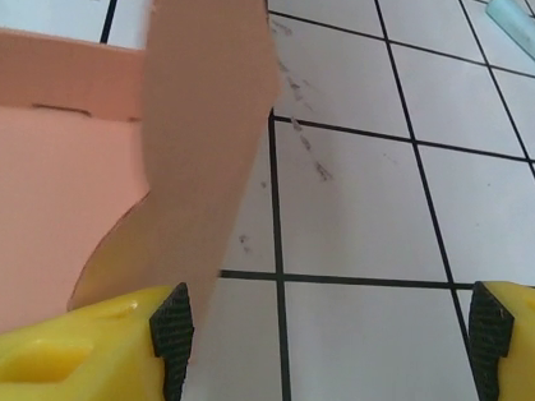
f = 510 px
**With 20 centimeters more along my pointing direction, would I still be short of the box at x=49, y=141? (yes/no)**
no

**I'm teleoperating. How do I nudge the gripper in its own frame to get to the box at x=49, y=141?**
left: 0.132 meters, down: 0.041 meters, forward: 0.143 meters

